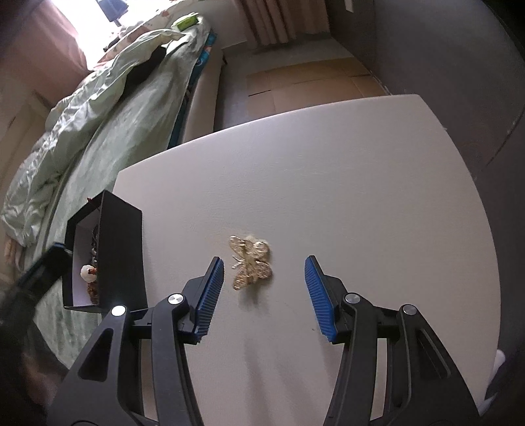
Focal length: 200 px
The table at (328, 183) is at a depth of 16 cm.
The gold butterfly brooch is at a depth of 15 cm.
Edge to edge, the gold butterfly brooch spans 3 cm.
